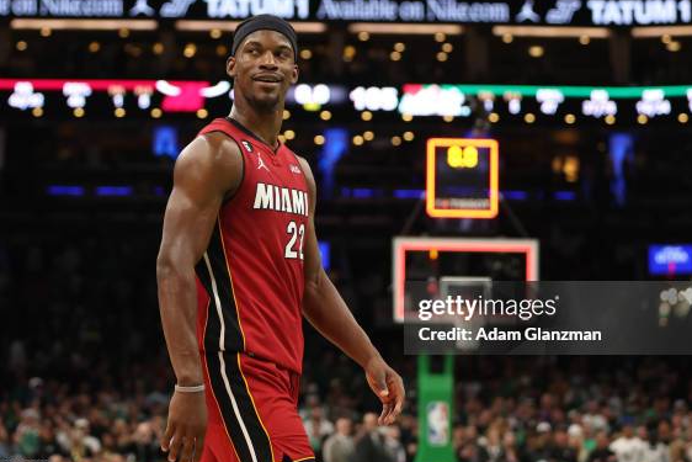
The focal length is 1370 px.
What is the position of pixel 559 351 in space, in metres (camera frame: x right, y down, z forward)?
(1.29, 0.73, 8.30)

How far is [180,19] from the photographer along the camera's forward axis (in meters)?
29.1

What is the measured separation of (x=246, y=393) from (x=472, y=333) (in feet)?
13.8

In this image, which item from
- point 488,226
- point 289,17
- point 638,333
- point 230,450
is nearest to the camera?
point 230,450

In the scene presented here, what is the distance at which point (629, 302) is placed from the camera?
29.5 ft

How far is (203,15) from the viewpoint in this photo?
2893cm

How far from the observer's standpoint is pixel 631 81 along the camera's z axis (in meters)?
31.4

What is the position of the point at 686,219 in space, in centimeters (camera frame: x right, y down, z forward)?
(737, -24, 2979)

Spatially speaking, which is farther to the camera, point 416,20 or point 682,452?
point 416,20

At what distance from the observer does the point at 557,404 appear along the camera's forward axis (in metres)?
22.4

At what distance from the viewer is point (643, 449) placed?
61.3 ft

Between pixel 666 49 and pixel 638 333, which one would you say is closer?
pixel 638 333

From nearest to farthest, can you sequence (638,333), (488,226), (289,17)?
1. (638,333)
2. (488,226)
3. (289,17)

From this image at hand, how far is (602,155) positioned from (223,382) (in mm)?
27661

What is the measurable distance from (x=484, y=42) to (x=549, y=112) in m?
6.53

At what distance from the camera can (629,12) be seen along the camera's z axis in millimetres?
29571

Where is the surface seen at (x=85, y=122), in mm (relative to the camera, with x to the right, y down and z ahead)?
(-5004, -2082, 26376)

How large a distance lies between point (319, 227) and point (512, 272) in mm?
13503

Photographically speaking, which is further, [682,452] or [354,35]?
[354,35]

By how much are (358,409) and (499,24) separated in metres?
10.1

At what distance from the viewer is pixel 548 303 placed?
8586mm

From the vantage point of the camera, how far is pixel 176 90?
84.6 feet

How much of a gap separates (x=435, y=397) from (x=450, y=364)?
1.69 feet
